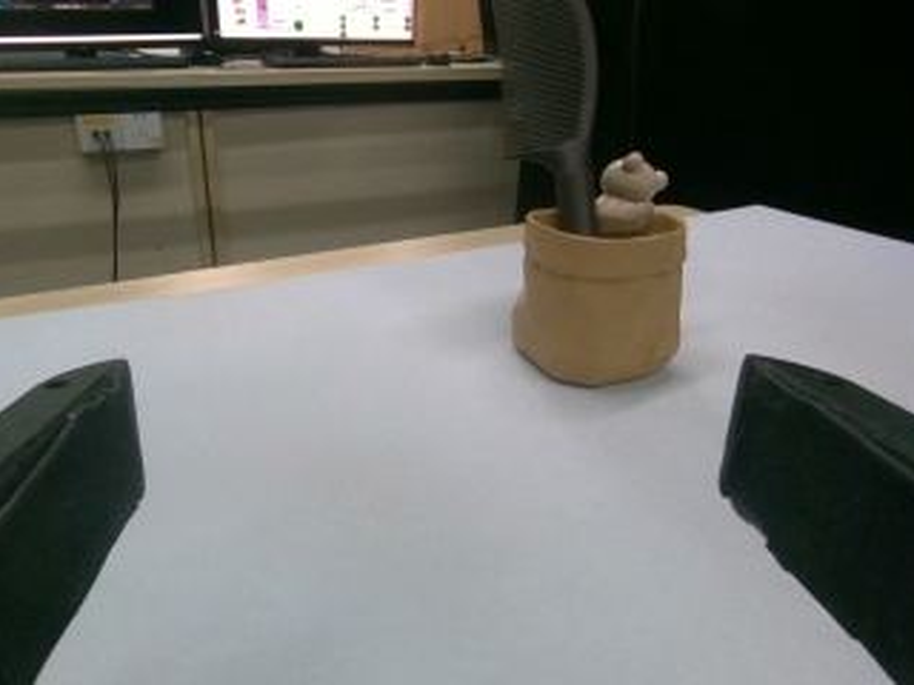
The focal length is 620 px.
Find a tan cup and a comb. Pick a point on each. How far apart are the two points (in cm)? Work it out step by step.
Tan cup: at (598, 306), depth ≈ 29.1 cm
Comb: at (546, 35), depth ≈ 32.2 cm
Difference in the image plane ≈ 14.4 cm
Depth difference = 32.2 - 29.1 = 3.1 cm
Straight-line distance = √(difference in the image plane² + depth difference²) = √(14.4² + 3.1²) = 14.7 cm
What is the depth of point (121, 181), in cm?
136.6
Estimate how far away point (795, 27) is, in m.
0.943
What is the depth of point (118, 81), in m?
1.240
